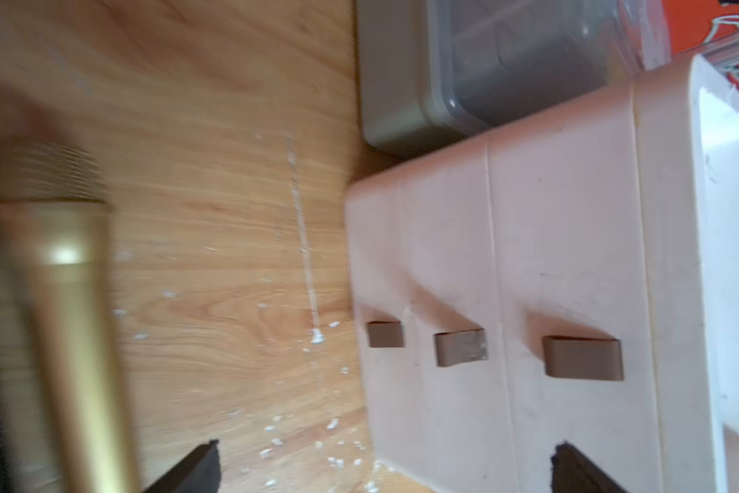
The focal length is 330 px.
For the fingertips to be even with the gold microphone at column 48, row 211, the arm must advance 8 centimetres.
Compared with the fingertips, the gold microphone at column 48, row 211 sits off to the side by 15 centimetres left.
